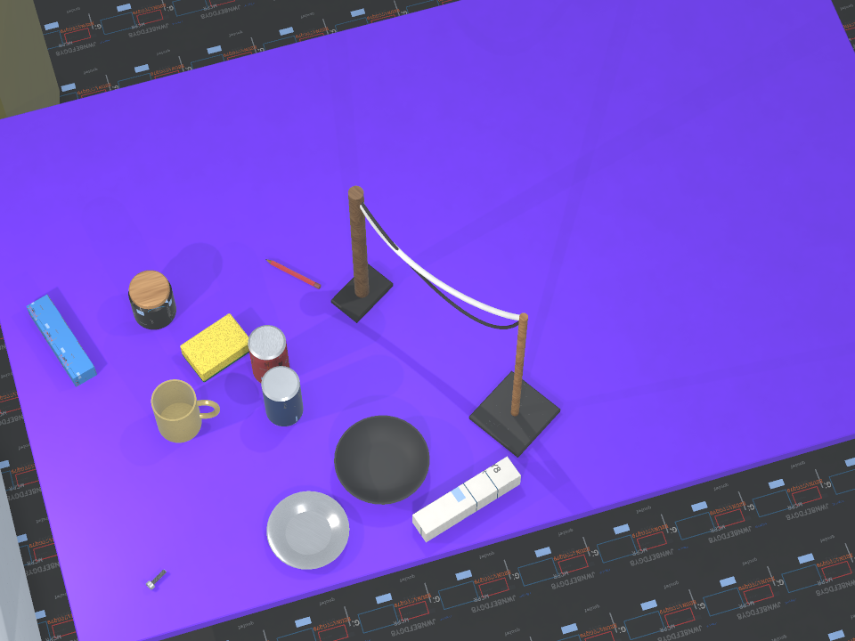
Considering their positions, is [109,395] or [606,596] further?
[606,596]

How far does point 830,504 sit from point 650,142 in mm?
1004

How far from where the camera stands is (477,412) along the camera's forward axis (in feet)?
12.765

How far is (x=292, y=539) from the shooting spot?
12.482ft

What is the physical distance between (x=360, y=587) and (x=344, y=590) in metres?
0.034

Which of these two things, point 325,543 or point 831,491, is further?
point 831,491

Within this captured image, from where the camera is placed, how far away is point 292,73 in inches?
165.27

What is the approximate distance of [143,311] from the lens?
3.901 metres

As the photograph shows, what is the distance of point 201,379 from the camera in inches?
154.66

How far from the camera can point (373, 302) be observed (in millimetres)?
3981

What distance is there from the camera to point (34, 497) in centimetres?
469.3

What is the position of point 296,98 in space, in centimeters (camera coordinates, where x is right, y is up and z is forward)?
(-24.7, 41.7, 417.5)

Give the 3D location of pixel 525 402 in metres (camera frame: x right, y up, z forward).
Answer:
(0.173, -0.144, 3.898)

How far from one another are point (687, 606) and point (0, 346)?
1.579 m

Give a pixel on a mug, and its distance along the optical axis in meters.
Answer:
(179,410), 3.904 meters

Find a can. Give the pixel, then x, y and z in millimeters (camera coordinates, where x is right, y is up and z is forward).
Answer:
[267,350], at (-275, -51, 3824)

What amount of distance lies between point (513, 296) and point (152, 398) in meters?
0.678

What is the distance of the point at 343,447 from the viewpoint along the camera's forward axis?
12.620ft

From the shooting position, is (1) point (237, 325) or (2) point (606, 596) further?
(2) point (606, 596)
